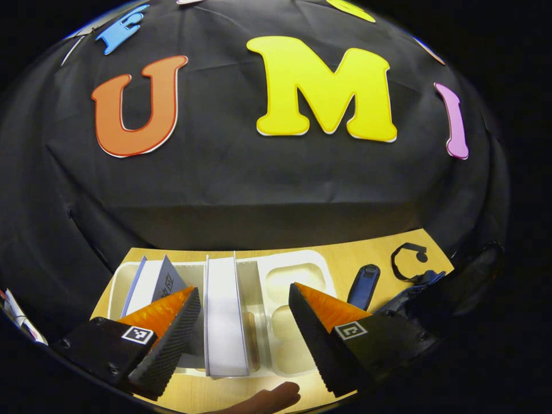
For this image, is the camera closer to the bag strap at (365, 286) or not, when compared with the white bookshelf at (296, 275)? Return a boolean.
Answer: false
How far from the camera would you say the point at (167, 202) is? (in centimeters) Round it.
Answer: 39 centimeters
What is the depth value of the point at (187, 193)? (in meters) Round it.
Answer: 0.39 meters
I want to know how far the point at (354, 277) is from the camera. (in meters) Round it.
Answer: 0.40 meters
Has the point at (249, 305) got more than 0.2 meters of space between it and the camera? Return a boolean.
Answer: true
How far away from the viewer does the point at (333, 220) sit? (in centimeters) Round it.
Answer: 47 centimeters
